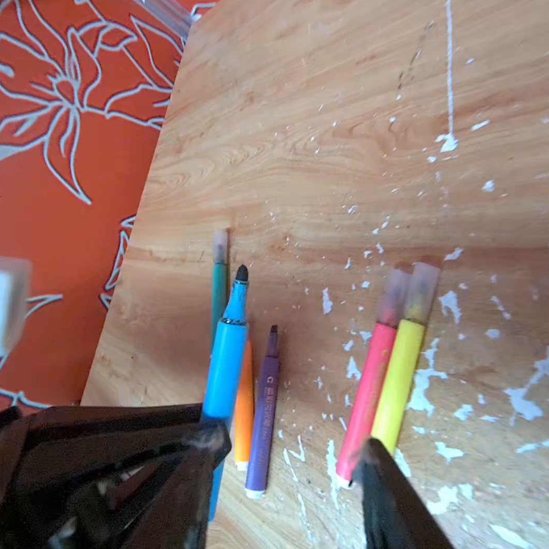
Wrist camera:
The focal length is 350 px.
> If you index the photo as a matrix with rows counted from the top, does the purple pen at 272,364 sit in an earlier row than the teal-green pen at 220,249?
no
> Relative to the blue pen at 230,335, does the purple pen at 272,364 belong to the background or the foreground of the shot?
the background
